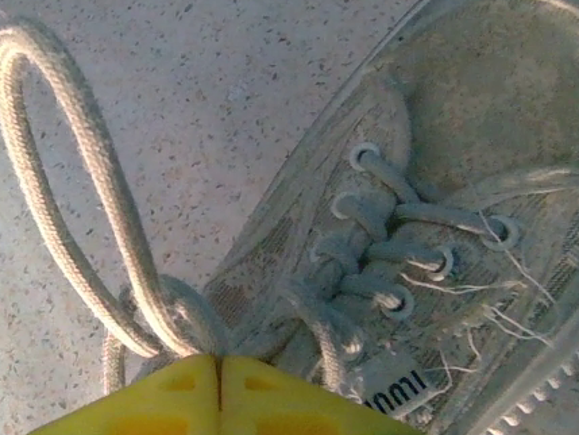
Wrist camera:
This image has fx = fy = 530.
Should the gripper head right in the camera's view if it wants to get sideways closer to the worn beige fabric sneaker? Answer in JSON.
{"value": "yes"}

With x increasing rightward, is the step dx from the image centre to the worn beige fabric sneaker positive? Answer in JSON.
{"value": "yes"}

